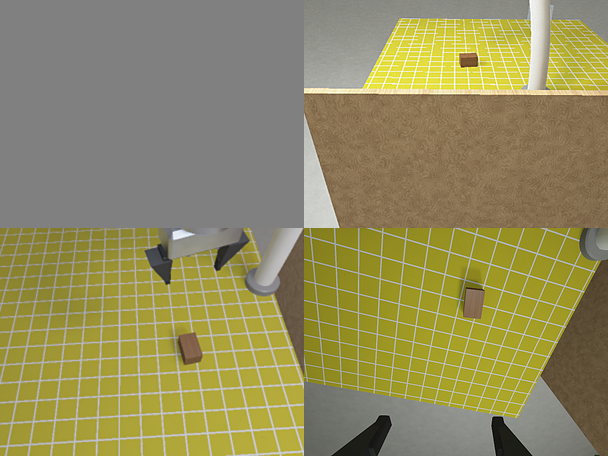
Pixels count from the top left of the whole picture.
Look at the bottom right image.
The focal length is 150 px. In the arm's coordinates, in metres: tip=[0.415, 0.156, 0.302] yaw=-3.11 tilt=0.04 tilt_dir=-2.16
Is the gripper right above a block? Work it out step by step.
Block: at (473, 302)
Where the gripper would land: (457, 309)
Error right in the image ≈ 0.039 m
Error up in the image ≈ 0.025 m
Image right, in the arm's axes = (cos(yaw), sin(yaw)) = (cos(-3.11), sin(-3.11)) = (-1.000, -0.032)
Image up, in the arm's axes = (-sin(yaw), cos(yaw)) = (0.032, -1.000)
Move = error right * image right + error up * image up = 0.039 * (-1.000, -0.032) + 0.025 * (0.032, -1.000) = (-0.038, -0.026) m
Goal = tip + move = (0.415, 0.156) + (-0.038, -0.026) = (0.377, 0.130) m
Length of the move = sqrt((-0.038)^2 + (-0.026)^2) = 0.046 m
Lined up (within 0.02 m)? 0.046 >= 0.02, so no
